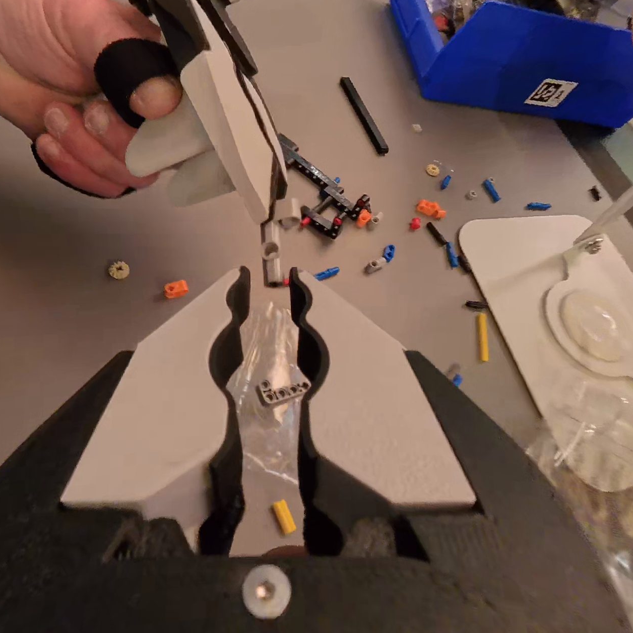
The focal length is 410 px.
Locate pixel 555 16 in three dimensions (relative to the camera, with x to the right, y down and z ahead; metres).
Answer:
(0.204, -0.260, 0.375)

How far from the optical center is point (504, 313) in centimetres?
34.1

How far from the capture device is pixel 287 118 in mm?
376

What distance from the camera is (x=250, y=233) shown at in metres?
0.307

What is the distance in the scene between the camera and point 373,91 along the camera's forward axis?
0.430 metres

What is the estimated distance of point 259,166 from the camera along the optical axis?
0.147 m

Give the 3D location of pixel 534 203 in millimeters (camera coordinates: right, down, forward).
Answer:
(206, -109, 415)

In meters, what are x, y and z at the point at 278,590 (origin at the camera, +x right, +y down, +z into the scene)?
(-0.005, 0.035, 0.052)

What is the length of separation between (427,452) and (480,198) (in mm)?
379

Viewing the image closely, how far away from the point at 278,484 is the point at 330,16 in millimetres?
506

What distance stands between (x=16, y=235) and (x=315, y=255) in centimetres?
20.9

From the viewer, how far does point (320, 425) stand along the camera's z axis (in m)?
0.077

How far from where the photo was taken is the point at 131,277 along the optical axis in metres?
0.262

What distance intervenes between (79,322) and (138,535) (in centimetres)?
21.9

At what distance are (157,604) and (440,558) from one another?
0.038m

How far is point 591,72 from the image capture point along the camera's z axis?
17.37 inches

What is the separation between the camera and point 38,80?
182mm
